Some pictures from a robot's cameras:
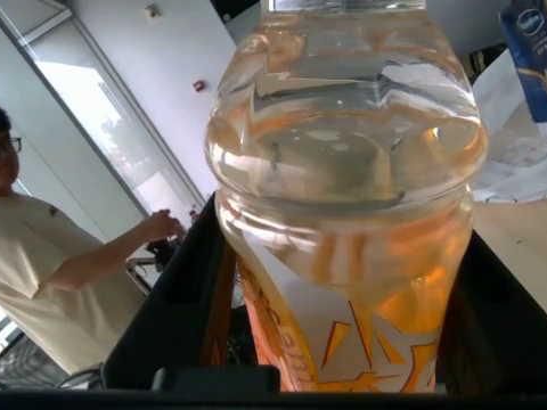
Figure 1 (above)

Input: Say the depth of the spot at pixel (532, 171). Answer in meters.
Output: 0.41 m
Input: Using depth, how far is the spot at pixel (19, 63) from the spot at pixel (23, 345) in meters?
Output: 1.79 m
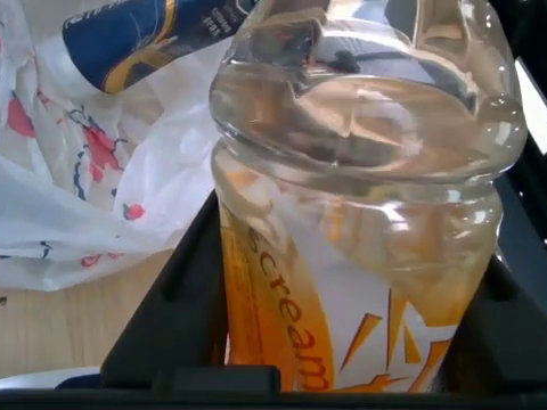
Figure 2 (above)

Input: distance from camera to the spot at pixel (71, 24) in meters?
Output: 0.27 m
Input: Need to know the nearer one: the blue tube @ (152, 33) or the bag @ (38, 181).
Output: The bag
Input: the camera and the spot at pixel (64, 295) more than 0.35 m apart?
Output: No
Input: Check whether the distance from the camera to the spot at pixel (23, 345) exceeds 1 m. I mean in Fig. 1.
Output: Yes
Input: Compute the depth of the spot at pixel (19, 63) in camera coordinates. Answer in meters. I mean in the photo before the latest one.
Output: 2.45 m
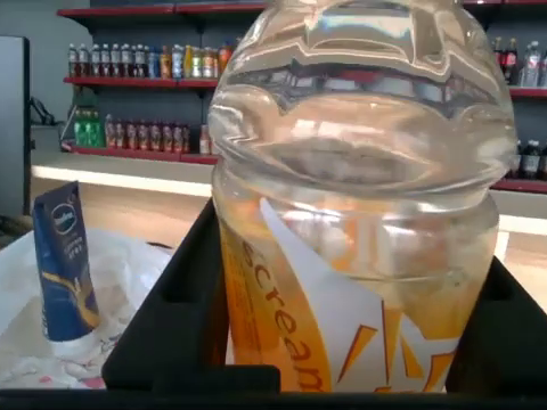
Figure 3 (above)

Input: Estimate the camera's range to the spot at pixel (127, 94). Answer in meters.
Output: 2.07 m
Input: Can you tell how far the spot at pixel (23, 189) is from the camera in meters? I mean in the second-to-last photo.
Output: 0.18 m
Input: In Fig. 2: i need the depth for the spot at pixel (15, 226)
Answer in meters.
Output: 0.17 m
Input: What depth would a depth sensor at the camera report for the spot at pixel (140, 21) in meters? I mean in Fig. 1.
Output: 3.80 m
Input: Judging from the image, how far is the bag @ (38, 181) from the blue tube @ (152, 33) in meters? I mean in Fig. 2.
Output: 0.14 m
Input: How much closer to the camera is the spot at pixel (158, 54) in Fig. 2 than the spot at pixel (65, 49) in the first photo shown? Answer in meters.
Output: 3.55 m
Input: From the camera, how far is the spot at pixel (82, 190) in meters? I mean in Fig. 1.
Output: 2.55 m
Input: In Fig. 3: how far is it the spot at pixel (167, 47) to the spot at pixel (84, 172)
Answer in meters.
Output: 1.54 m
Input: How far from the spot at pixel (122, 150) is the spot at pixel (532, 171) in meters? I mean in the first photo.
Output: 4.03 m
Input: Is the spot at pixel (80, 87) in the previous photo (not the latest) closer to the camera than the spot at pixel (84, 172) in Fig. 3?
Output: Yes
